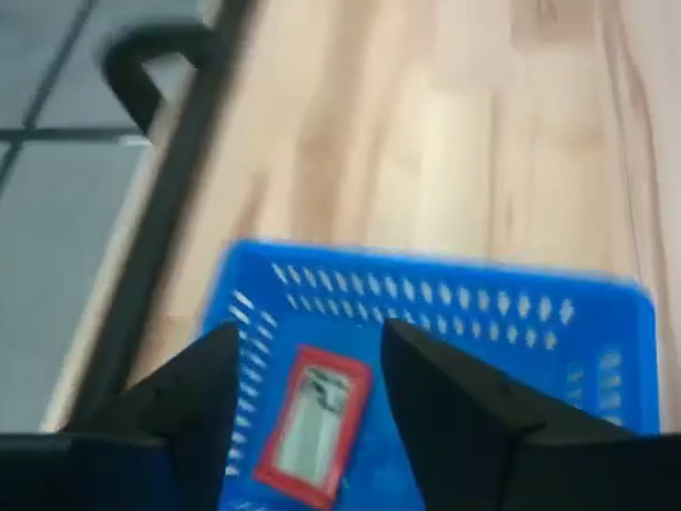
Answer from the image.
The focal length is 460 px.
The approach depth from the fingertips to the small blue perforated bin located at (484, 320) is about 7.7 cm.
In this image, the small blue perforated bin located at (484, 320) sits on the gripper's right.
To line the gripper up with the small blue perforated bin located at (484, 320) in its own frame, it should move 7.8 cm to the right and 3.4 cm down.
